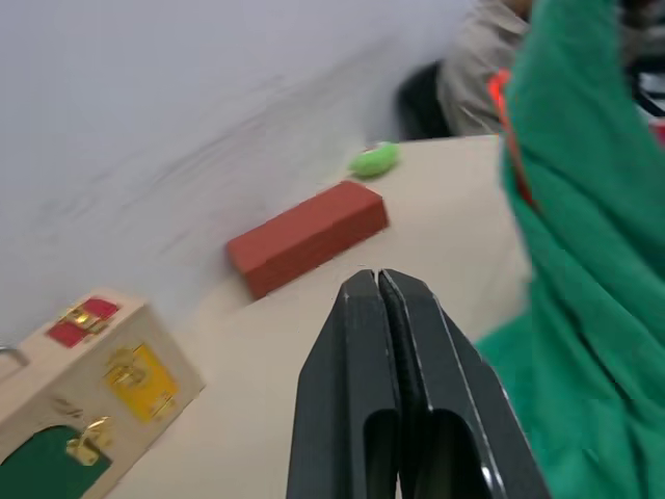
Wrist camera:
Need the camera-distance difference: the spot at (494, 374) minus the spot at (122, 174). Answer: Approx. -458 millimeters
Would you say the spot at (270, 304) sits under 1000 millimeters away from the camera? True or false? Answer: True
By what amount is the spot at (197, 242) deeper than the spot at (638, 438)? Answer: Approx. 355 millimeters
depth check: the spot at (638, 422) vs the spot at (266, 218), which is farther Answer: The spot at (266, 218)
